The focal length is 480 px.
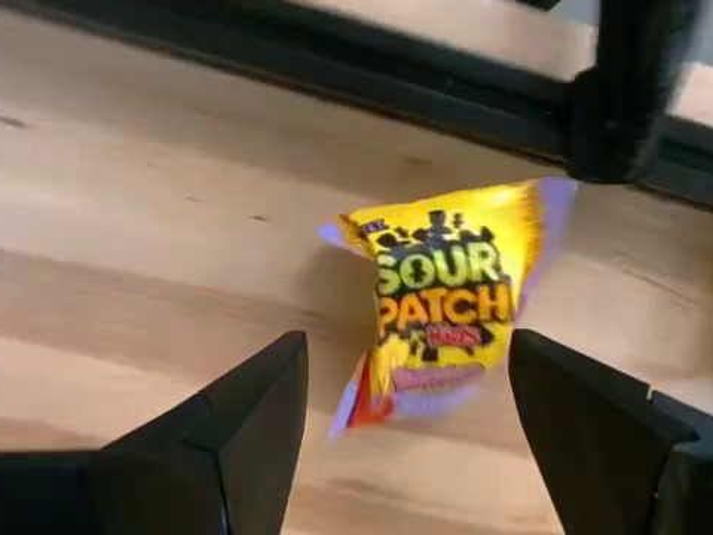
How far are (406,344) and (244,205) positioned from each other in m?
0.067

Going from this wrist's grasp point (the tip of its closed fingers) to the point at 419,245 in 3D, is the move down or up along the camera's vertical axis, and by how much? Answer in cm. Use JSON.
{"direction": "up", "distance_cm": 2.4}

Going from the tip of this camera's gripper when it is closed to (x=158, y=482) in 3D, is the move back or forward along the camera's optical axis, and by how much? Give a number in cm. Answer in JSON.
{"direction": "back", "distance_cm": 6.4}

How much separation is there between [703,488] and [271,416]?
0.057m

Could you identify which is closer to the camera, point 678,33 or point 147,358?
point 678,33

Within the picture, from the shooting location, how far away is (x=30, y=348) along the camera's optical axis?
15.6 centimetres

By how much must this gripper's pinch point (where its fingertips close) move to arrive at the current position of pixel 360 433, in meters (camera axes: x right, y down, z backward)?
(-0.012, 0.038, -0.054)

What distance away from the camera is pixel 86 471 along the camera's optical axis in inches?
1.40

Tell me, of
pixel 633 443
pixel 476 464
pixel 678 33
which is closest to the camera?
pixel 633 443

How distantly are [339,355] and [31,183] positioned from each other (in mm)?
109

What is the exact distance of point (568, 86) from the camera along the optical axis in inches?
5.24

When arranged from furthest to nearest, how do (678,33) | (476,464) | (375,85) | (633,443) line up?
(476,464) → (375,85) → (678,33) → (633,443)

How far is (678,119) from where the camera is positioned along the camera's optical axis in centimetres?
13.1

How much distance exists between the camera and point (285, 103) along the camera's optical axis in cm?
14.8

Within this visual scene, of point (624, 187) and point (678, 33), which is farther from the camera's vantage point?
point (624, 187)

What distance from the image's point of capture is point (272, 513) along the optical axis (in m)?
0.080

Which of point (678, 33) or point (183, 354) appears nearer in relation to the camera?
point (678, 33)

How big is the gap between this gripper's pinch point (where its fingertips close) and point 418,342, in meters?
0.020

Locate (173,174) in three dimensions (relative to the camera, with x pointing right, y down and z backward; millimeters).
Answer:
(-57, -29, -150)

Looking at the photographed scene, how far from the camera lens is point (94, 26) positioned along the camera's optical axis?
14.0 centimetres

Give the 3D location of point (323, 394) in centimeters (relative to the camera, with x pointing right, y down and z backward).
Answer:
(-1.1, 4.2, -16.1)

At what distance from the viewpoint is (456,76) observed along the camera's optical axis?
0.136m

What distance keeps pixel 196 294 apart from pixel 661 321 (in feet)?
0.512

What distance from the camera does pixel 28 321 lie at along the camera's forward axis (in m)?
0.155

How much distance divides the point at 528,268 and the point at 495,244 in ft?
0.042

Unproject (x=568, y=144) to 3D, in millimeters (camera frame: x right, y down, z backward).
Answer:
(61, -35, -136)
